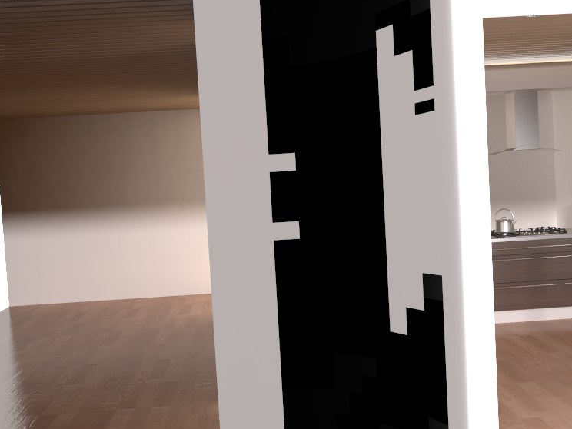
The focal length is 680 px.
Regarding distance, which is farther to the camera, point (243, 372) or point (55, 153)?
point (55, 153)

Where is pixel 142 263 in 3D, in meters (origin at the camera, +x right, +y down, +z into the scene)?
(-2.09, 0.71, 9.90)

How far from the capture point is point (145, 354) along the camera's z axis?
6719mm

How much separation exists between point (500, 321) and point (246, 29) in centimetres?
494

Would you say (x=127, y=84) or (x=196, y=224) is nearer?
(x=127, y=84)

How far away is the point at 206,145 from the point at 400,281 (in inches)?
49.2

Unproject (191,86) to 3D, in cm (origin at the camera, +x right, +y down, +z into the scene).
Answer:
(-102, -138, 734)

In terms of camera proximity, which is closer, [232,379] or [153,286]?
[232,379]

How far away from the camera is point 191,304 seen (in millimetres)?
9206

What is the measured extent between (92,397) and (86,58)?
2704 mm

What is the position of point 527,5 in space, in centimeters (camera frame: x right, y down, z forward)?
(127, -110, 362)

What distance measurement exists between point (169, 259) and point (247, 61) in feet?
22.1

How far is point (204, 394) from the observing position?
5.40m

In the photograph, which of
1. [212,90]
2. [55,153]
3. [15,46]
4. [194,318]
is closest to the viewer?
[212,90]

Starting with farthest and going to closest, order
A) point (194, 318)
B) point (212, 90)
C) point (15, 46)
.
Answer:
point (194, 318)
point (15, 46)
point (212, 90)

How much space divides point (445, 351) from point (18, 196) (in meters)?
7.75

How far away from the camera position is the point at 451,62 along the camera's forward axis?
3.58 metres

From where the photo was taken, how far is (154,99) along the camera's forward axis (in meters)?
8.35

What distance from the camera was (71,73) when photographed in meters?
5.97

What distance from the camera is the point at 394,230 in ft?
11.9

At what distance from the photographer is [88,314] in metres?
8.95

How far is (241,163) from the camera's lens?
355cm

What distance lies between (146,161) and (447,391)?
275 inches
